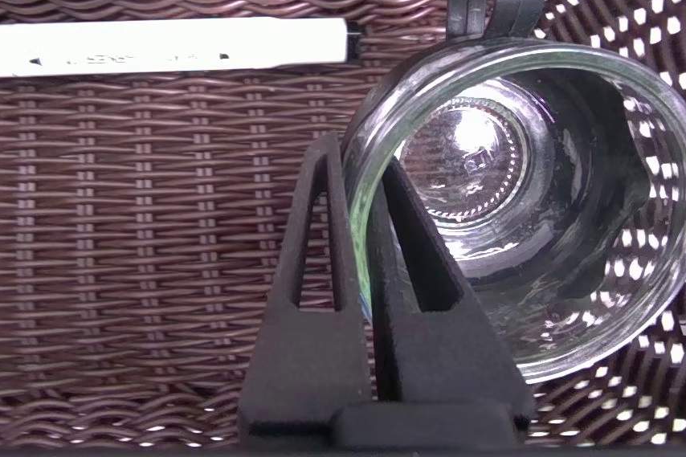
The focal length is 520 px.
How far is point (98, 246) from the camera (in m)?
0.185
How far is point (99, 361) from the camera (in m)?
0.180
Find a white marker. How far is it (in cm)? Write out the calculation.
Pixel: (19, 50)
Endpoints: (128, 21), (129, 73)
Size in pixels = sqrt((129 - 128)**2 + (73 - 21)**2) = 52 px
Real size ~ 1.8 cm
Distance from the camera = focal length * real size / size in pixels = 520 * 1.8 / 52 = 18.0 cm
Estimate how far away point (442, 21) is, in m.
0.198
